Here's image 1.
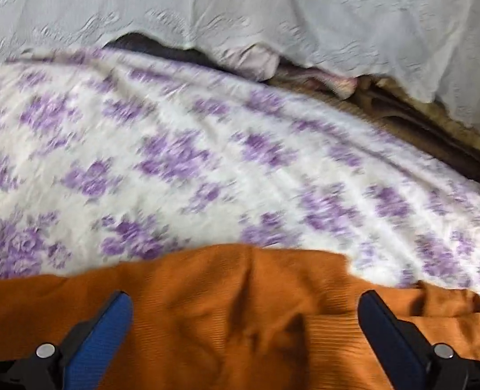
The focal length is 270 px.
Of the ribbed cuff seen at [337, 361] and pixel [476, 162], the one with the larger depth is pixel [476, 162].
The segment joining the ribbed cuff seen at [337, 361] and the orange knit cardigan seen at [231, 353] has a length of 66 millimeters.
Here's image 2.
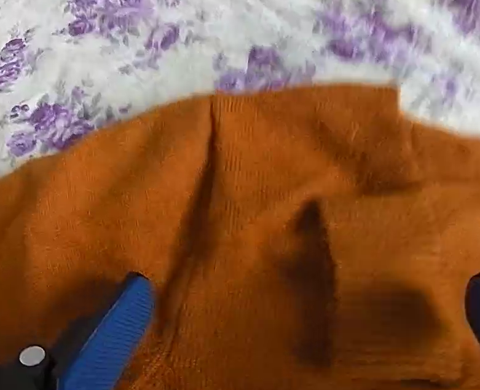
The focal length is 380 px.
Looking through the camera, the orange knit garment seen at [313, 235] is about 130 millimeters away.
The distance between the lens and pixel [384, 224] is 125 millimeters.
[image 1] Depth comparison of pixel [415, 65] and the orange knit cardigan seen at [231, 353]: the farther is pixel [415, 65].
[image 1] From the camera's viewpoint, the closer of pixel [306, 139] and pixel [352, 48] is pixel [306, 139].
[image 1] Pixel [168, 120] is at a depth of 275 millimeters.
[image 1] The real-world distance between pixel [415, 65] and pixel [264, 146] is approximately 350 millimeters.
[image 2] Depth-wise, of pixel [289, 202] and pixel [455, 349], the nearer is pixel [455, 349].
